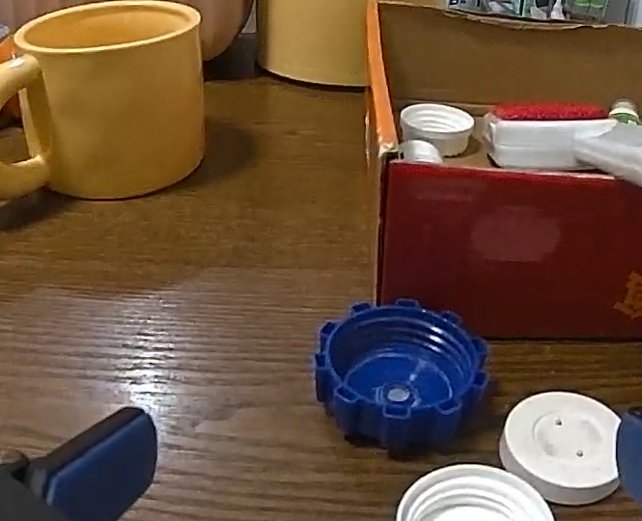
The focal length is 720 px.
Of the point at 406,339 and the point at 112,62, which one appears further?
the point at 112,62

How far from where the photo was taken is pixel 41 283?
0.934 ft

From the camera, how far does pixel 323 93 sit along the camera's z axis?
1.557ft

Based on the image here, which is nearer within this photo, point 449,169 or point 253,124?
point 449,169

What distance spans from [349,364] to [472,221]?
2.42 inches

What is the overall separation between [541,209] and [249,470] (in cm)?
12.3

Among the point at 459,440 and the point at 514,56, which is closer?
the point at 459,440

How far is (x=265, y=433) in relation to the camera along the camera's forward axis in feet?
0.73

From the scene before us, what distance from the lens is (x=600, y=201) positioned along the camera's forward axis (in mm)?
222

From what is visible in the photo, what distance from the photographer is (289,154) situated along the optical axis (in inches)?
15.51

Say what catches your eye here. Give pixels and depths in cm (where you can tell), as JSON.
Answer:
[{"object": "white disc", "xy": [561, 446], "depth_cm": 20.4}, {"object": "blue ridged cap", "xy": [400, 385]}]

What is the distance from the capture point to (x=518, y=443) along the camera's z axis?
0.671 ft

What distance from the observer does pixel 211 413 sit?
0.23 m

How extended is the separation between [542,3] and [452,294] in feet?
6.82

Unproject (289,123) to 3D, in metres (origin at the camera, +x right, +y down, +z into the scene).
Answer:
(-0.020, -0.082, 0.430)

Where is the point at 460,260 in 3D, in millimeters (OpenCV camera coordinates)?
(47, 0, 239)

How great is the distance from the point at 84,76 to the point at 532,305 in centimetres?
21.5

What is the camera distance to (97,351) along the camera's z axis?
252 mm
